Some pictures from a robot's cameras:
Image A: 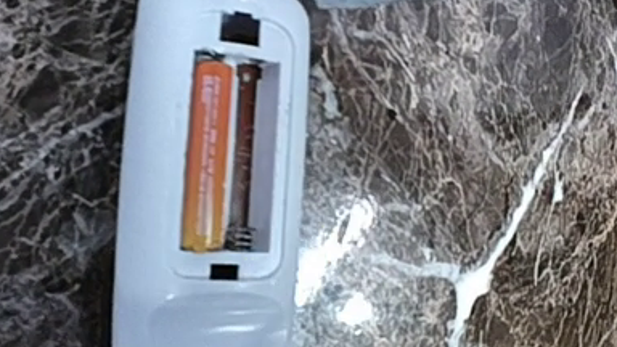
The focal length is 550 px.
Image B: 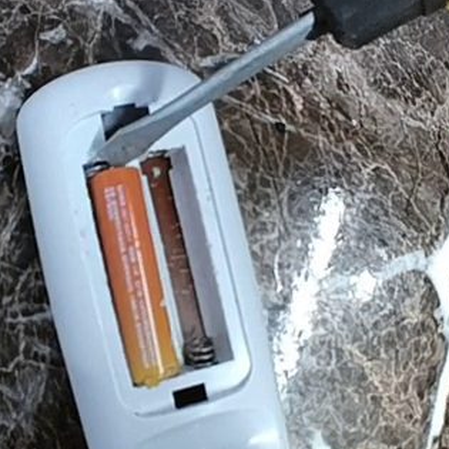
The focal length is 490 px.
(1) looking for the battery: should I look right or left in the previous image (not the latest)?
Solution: Left
